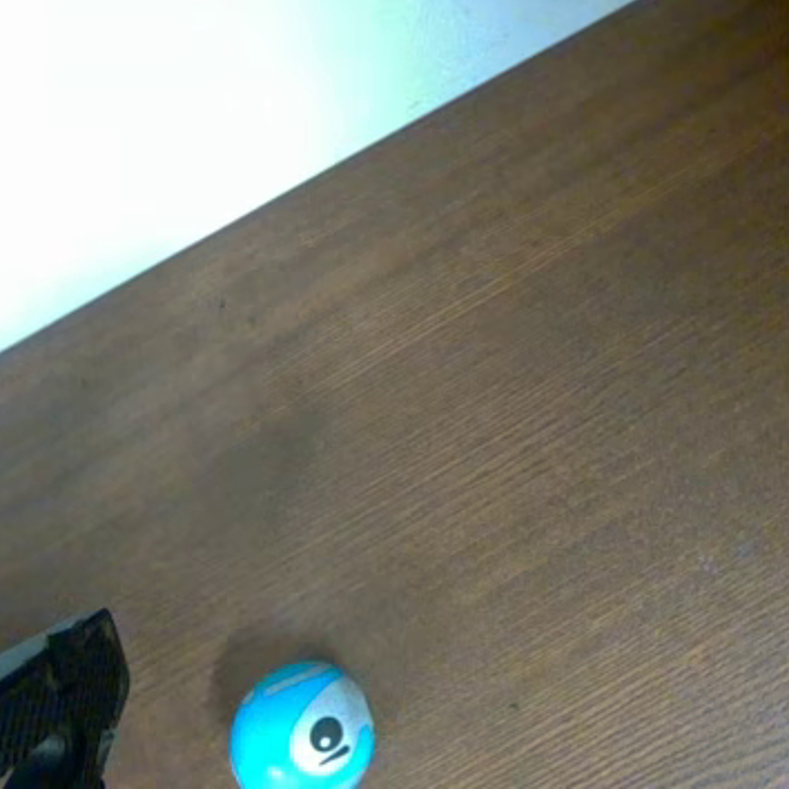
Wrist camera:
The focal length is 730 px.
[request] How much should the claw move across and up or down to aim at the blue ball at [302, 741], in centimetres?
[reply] Left: 6.6 centimetres; down: 17.1 centimetres.
